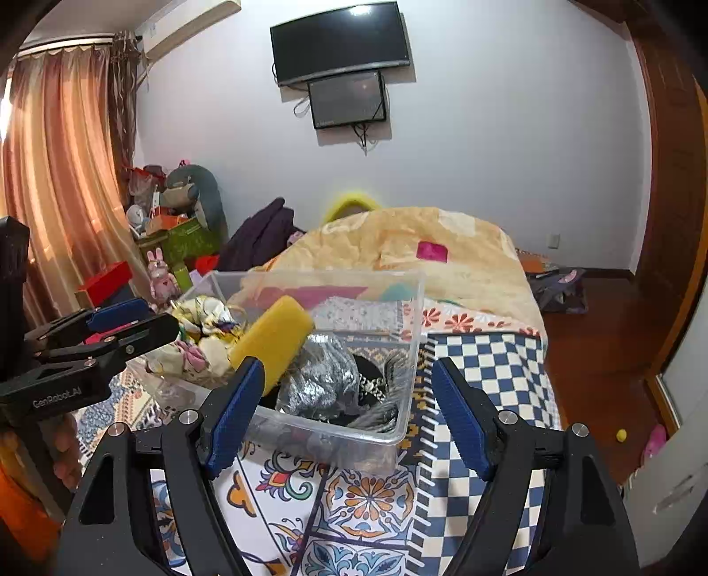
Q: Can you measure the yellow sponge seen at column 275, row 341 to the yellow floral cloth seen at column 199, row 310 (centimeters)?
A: 9.1 cm.
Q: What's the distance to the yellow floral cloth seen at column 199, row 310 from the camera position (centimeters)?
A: 21.1 cm.
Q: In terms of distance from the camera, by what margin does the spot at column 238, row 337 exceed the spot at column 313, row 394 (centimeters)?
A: 3.5 cm.
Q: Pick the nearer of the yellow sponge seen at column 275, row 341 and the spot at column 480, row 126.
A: The yellow sponge seen at column 275, row 341.
